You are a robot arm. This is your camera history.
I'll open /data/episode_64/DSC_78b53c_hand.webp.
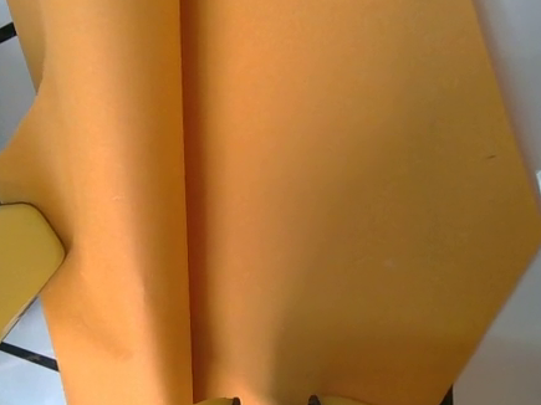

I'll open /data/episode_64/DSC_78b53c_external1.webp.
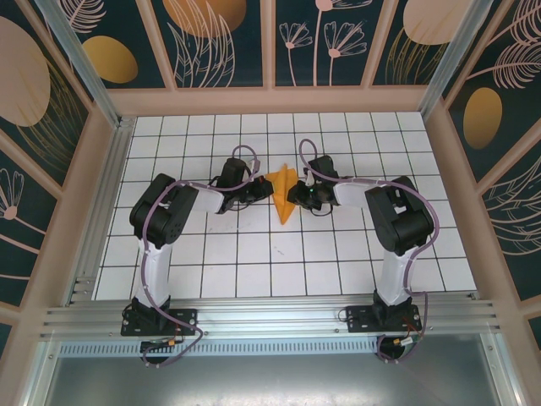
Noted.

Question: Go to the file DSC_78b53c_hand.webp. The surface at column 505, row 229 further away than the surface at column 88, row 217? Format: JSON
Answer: {"estimate": false}

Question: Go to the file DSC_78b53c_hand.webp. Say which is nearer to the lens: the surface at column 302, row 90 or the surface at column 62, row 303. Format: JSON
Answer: {"estimate": "surface at column 302, row 90"}

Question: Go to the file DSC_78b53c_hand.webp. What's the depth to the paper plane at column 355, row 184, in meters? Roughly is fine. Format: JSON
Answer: {"estimate_m": 0.08}

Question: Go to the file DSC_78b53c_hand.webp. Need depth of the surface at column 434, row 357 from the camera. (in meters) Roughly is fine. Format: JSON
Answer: {"estimate_m": 0.08}

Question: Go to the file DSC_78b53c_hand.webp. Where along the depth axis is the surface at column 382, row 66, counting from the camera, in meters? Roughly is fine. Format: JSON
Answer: {"estimate_m": 0.08}

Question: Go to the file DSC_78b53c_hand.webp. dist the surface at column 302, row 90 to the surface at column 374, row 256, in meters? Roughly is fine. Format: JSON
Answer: {"estimate_m": 0.03}

